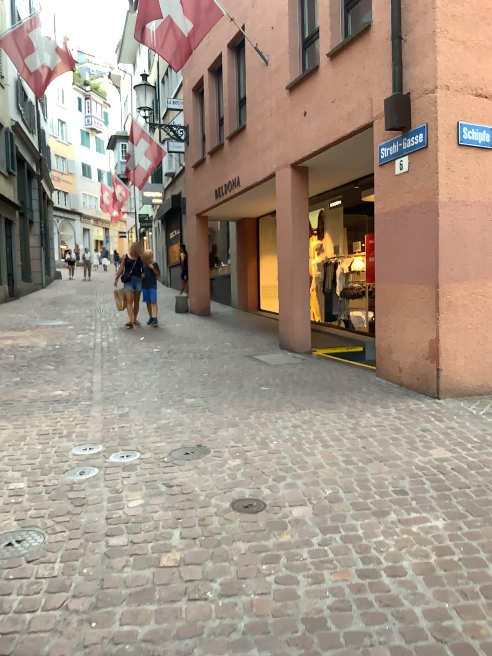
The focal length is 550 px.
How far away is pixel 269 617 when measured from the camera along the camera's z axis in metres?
2.00

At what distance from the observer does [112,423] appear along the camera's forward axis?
4.43 m

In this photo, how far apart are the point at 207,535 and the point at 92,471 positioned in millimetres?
1127

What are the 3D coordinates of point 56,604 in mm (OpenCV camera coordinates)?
(-723, 1089, 2113)

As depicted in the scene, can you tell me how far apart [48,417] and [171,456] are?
1382 mm

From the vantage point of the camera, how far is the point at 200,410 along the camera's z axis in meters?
4.82

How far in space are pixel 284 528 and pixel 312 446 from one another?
122cm

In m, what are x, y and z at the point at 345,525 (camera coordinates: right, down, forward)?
(0.49, 0.99, 2.67)

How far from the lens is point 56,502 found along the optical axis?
3.01 meters

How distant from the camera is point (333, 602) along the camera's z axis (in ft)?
6.78

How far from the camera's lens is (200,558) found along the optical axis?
2.41 m

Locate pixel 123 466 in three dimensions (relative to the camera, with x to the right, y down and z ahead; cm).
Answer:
(-78, 93, 353)

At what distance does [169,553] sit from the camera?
247 centimetres

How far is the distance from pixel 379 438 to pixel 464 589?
186 cm

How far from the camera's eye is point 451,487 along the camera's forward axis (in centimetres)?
308

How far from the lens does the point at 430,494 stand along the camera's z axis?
2.99 m
